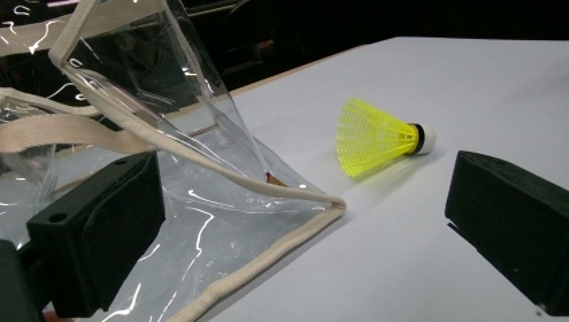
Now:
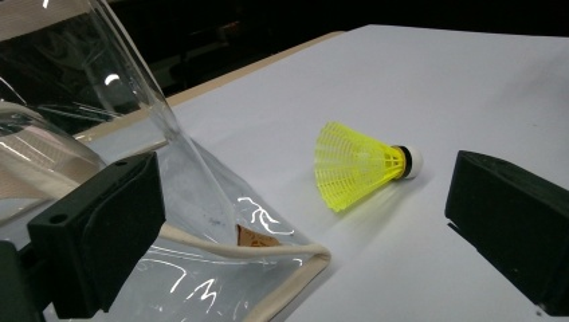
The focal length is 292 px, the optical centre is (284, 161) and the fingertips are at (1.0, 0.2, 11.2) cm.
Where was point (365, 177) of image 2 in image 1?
[380, 149]
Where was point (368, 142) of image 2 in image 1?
[385, 118]
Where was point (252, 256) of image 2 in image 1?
[279, 194]
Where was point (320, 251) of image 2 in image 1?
[336, 200]
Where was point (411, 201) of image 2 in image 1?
[422, 172]
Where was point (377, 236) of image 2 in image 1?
[389, 196]
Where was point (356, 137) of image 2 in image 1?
[374, 114]
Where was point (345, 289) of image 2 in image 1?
[358, 232]
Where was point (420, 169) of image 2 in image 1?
[433, 147]
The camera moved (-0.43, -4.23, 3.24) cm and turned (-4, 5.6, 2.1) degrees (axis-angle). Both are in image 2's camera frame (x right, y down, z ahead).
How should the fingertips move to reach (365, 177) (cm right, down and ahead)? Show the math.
In image 1: (380, 149)
Lens distortion: small
With the camera's turn undone = (380, 149) rotated by (4, -5.6, -2.1) degrees = (349, 126)
Shift in y = 126 - 177 = -51 px
Pixels from centre = 126 - 161 = -35 px
Depth = (focal length * move down - pixels from centre * move ahead) / shift = (292 * (-4.23) - (-35) * 3.24) / (-51) = (-1235.16 - (-113.4)) / (-51) = -1121.76 / (-51) = 22.0 cm
Right of the camera = (x - centre x) * depth / focal length = (365 - 284) * 22.0 / 292 = 6.1 cm
Down from the camera = (y - centre y) * depth / focal length = (177 - 161) * 22.0 / 292 = 1.2 cm
Offset = (right, down, depth) - fingertips = (6.1, 1.2, 22.0) - (1.0, 0.2, 11.2) = (5.1, 1.0, 10.8) cm
Between the fingers? no
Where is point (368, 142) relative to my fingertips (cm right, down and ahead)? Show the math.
In image 1: (385, 118)
Lens distortion: small
With the camera's turn undone = (385, 118) rotated by (4, -5.6, -2.1) degrees = (353, 95)
Shift in y = 95 - 142 = -47 px
Pixels from centre = 95 - 161 = -66 px
Depth = (focal length * move down - pixels from centre * move ahead) / shift = (292 * (-4.23) - (-66) * 3.24) / (-47) = (-1235.16 - (-213.84)) / (-47) = -1021.32 / (-47) = 21.7 cm
Right of the camera = (x - centre x) * depth / focal length = (368 - 284) * 21.7 / 292 = 6.2 cm
Down from the camera = (y - centre y) * depth / focal length = (142 - 161) * 21.7 / 292 = -1.4 cm
Offset = (right, down, depth) - fingertips = (6.2, -1.4, 21.7) - (1.0, 0.2, 11.2) = (5.2, -1.6, 10.5) cm
Between the fingers? no
